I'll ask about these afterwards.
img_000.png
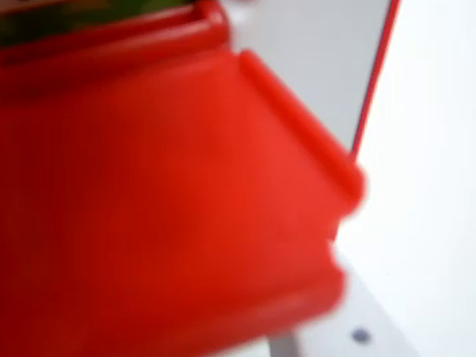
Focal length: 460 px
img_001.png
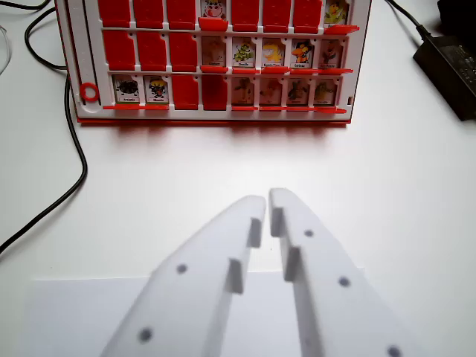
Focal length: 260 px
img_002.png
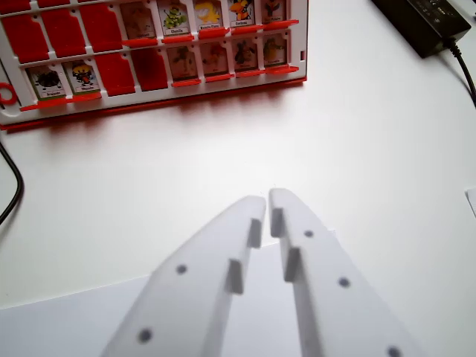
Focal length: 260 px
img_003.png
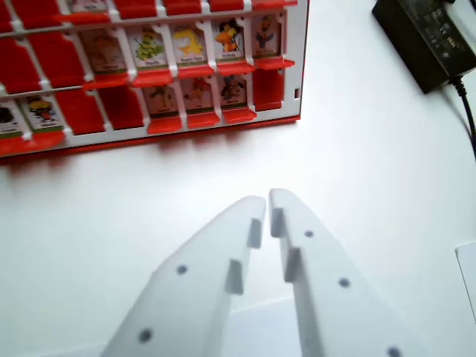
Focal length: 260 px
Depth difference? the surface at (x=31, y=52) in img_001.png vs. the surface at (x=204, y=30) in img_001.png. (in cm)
Estimated 6.6 cm.

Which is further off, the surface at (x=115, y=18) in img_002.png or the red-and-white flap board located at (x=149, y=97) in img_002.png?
I think the red-and-white flap board located at (x=149, y=97) in img_002.png.

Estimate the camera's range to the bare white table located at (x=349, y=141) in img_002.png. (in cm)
Depth: 26.5 cm.

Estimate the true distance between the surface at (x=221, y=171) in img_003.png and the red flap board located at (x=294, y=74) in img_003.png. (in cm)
Best guess: 10.9 cm.

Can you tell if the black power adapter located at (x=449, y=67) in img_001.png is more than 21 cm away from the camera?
yes

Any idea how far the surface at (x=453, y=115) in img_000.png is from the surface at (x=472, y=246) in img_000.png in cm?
They're about 3.0 cm apart.

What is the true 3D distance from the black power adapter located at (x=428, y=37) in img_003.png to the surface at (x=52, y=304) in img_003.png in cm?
Straight line: 42.3 cm.

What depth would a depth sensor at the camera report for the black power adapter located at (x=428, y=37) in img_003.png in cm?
I'd estimate 26.7 cm.

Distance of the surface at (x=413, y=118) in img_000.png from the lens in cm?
About 11.2 cm from the camera.

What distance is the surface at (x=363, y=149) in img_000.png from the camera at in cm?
The depth is 10.9 cm.

